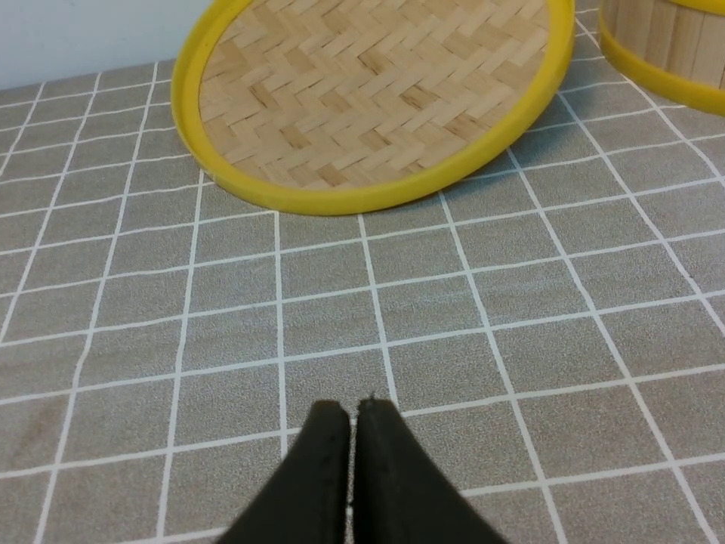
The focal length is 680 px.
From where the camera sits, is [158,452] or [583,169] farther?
[583,169]

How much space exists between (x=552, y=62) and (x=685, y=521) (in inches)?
10.26

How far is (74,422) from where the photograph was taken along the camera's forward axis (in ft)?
0.974

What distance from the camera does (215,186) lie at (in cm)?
42.7

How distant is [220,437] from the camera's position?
0.283 m

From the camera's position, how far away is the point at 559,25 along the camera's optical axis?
41.1 centimetres

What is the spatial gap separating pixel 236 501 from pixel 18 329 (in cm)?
16.5

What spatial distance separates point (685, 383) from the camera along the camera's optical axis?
0.280 meters

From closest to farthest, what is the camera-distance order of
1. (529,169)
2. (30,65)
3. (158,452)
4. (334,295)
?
(158,452) → (334,295) → (529,169) → (30,65)

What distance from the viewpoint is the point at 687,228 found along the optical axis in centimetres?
34.8

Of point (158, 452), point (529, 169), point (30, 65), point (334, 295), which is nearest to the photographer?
point (158, 452)

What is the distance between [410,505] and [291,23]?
0.466m

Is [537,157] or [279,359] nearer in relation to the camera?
[279,359]

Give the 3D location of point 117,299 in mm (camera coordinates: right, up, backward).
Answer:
(-130, -15, -356)

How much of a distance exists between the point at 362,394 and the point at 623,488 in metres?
0.106

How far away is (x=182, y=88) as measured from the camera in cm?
47.4

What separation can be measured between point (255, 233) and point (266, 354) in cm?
9.4

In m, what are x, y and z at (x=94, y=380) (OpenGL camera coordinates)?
(-0.125, -0.051, -0.314)

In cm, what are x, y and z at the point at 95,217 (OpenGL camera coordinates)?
(-16.4, 3.3, -41.6)

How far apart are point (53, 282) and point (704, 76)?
39.4cm

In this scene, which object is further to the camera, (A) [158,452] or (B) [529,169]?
(B) [529,169]

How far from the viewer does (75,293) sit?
1.192 ft

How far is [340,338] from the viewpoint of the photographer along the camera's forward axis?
1.043 ft
